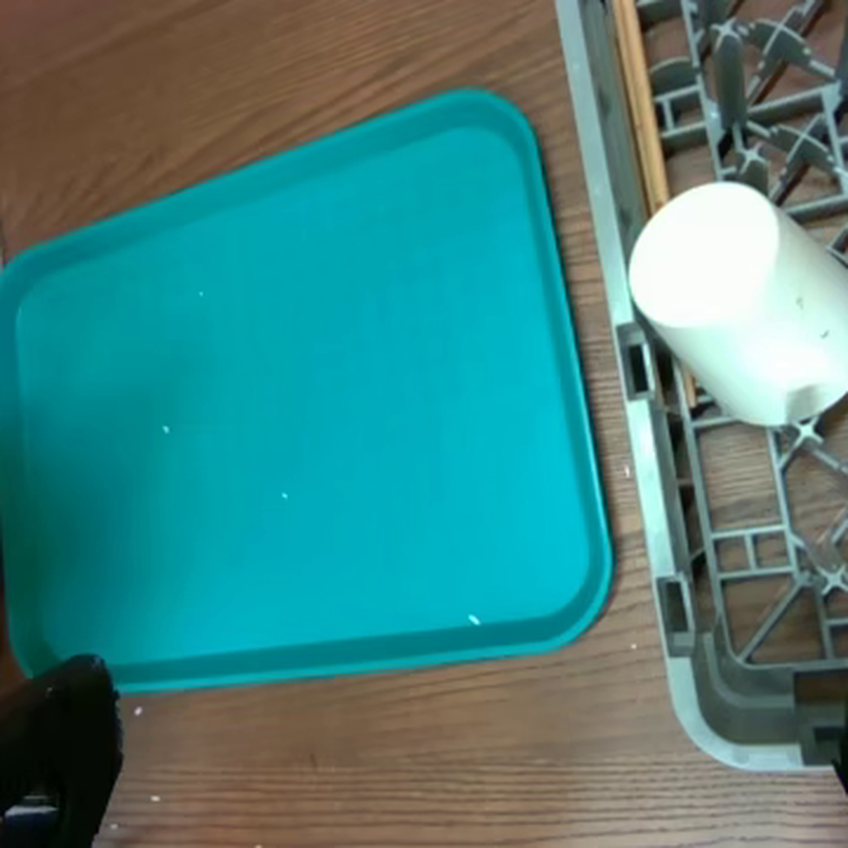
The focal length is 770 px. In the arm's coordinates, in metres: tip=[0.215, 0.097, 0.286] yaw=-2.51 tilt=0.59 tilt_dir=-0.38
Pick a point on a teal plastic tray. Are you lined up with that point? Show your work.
Teal plastic tray: pixel (300, 491)
Spot straight below the gripper: (657, 548)
Offset right in the image ≈ -0.217 m
Offset up in the image ≈ 0.013 m
Image right, in the arm's axes = (cos(yaw), sin(yaw)) = (cos(-2.51), sin(-2.51)) = (-0.807, -0.590)
Image up, in the arm's axes = (-sin(yaw), cos(yaw)) = (0.590, -0.807)
Move = offset right * image right + offset up * image up = -0.217 * (-0.807, -0.590) + 0.013 * (0.590, -0.807) = (0.183, 0.118) m
Target = tip + move = (0.215, 0.097) + (0.183, 0.118) = (0.398, 0.215) m
Length of the move = sqrt(0.183^2 + 0.118^2) = 0.218 m
Lined up (within 0.02 m)? 0.218 >= 0.02, so no
